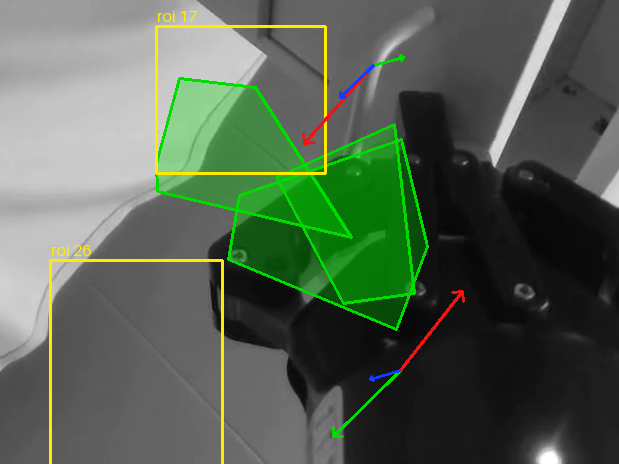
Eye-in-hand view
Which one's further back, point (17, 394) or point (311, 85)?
Point (17, 394).
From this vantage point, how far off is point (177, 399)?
1.27 m.
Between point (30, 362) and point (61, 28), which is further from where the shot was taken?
Point (30, 362).
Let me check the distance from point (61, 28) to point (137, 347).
0.89 m.
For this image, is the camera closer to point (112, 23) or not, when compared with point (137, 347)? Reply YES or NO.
YES.
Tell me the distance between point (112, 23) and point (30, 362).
0.98 m.
